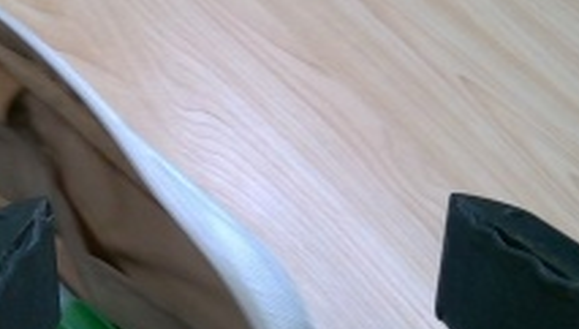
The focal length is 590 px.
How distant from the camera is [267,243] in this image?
0.261m

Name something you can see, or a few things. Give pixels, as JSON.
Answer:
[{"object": "pouch", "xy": [221, 259]}]

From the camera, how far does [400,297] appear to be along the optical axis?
0.850 ft

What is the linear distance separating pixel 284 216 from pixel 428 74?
0.409 feet

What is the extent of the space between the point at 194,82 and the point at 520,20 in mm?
203

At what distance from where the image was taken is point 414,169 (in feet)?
0.980

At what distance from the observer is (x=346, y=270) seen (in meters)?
0.261

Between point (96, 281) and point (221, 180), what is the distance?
0.289ft

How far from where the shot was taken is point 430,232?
0.921 ft

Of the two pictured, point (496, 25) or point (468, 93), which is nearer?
point (468, 93)

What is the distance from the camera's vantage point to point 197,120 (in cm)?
29.2

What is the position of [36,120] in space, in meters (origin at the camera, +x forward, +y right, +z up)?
(0.183, -0.082, 0.014)

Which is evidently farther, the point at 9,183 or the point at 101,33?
the point at 101,33

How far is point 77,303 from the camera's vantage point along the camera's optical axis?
0.689ft

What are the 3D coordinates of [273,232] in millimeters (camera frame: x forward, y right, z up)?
(265, -8, -30)

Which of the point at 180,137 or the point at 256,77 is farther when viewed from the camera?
the point at 256,77

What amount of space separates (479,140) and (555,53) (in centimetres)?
8.9

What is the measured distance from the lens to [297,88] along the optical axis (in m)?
0.315
